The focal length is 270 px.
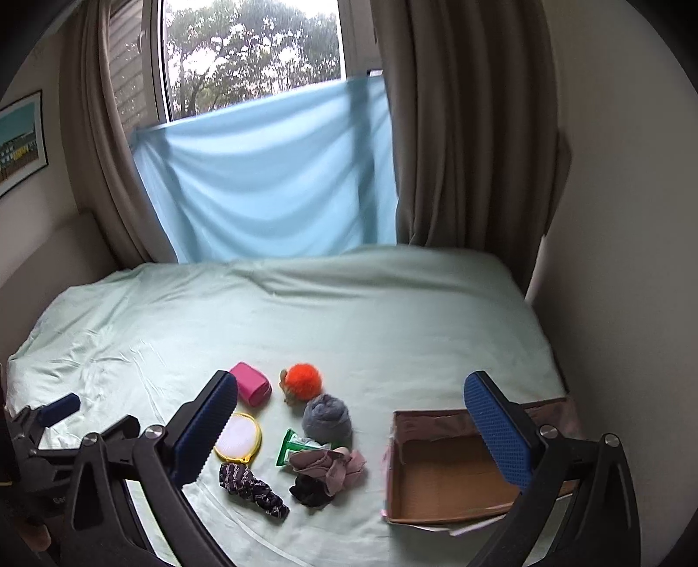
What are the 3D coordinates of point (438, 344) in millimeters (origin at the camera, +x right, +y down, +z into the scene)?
(188, 104, 555)

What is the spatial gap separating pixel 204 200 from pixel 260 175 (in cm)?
30.0

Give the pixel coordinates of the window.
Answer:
[253,57]

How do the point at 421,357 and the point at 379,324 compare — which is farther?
the point at 379,324

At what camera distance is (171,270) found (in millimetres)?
934

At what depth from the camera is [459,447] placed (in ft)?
1.210

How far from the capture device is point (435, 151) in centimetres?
65.2

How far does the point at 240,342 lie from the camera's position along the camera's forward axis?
623 mm

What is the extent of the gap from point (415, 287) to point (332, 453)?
483 mm

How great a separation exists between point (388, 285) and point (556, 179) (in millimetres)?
632

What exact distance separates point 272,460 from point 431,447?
0.271 metres

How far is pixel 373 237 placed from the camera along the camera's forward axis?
106.5cm

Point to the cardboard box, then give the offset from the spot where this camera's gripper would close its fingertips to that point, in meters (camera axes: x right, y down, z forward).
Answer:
(441, 476), offset (0.140, 0.246, 0.208)

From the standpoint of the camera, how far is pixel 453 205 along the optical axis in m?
0.761

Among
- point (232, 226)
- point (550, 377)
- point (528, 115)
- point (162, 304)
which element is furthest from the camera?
point (232, 226)

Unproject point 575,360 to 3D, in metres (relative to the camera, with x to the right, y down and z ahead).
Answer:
(0.633, 0.182, 0.548)

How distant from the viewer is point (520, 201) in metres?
0.711

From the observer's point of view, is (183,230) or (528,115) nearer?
(528,115)

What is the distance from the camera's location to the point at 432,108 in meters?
0.578
